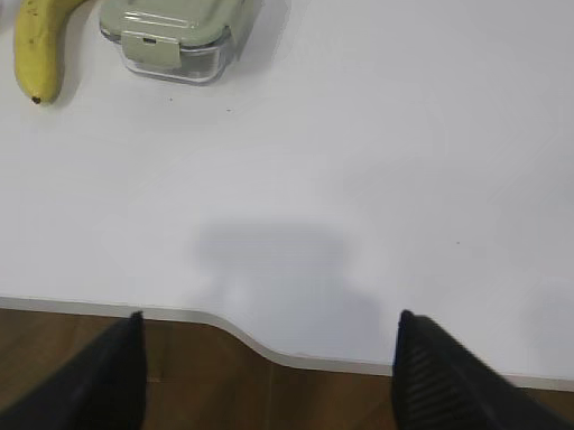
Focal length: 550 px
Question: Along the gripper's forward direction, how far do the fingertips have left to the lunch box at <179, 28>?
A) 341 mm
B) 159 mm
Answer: A

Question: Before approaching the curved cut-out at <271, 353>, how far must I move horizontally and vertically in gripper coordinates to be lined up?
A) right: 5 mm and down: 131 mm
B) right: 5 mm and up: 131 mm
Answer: A

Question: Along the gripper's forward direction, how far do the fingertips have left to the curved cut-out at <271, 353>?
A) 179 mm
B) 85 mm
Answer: A

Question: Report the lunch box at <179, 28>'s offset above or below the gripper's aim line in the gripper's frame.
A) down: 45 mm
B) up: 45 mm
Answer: B

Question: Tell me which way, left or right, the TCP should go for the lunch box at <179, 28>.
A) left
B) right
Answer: A

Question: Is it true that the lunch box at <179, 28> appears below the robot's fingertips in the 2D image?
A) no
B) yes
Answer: A

